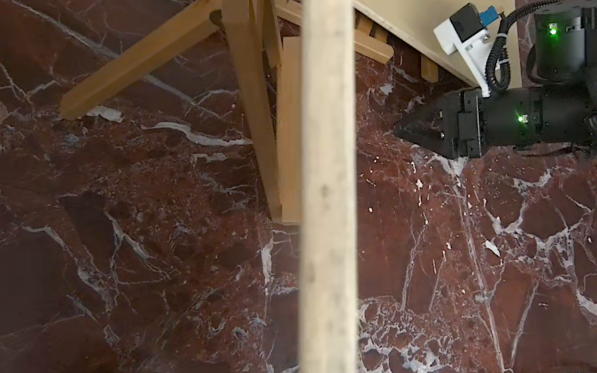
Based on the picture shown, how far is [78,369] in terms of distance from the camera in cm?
38.3

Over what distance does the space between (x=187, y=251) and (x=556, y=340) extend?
497 millimetres

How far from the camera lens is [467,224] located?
0.578m

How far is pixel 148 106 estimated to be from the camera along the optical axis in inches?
18.04

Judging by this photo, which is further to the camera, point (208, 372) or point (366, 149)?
point (366, 149)

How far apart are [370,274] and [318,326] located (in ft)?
1.475

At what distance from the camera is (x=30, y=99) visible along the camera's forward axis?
0.420 metres

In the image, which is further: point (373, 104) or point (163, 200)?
point (373, 104)

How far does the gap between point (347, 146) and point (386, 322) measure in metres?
0.460

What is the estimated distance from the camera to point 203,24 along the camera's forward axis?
29.1cm

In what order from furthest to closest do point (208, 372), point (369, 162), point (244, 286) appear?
point (369, 162)
point (244, 286)
point (208, 372)

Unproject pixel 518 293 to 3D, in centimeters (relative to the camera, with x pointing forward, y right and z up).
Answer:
(58.3, 29.6, -13.4)

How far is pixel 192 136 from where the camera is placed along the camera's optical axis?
468 millimetres

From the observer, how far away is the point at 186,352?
1.365 ft

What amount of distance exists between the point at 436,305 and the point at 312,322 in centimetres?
50.1

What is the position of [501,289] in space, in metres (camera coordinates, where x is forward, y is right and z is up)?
(0.573, 0.268, -0.126)

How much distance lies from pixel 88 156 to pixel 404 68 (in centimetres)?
40.1

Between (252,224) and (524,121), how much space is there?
0.293 meters

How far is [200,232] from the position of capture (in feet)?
1.467

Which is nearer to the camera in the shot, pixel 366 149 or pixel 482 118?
pixel 482 118

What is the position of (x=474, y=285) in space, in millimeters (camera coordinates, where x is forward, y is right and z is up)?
(558, 225, -118)

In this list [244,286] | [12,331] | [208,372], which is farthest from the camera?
[244,286]

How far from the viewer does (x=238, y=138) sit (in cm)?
48.6
